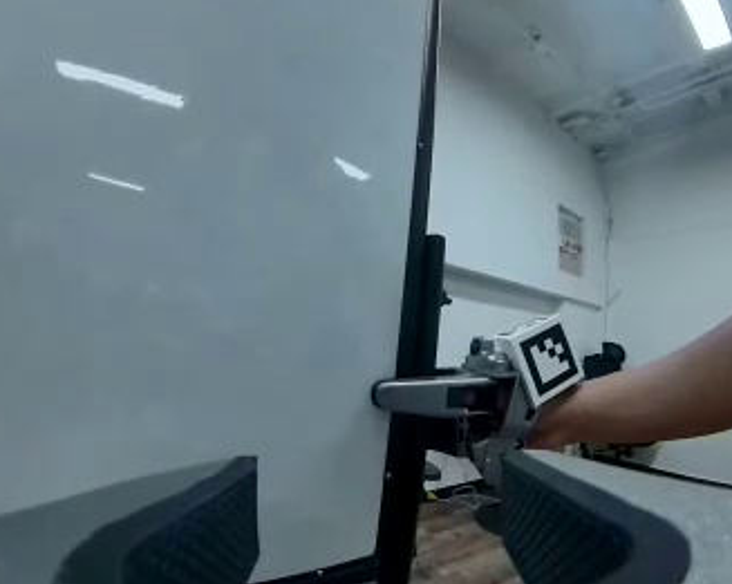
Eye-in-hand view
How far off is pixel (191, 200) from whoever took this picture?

roughly 0.7 feet

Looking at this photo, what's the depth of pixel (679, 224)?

roughly 7.5 feet

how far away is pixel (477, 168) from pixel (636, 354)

roughly 7.4 feet

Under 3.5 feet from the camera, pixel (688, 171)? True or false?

false

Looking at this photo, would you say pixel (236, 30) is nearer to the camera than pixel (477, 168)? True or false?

true

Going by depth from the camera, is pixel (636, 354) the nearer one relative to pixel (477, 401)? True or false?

false

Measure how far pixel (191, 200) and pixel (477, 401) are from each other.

roughly 0.9 feet

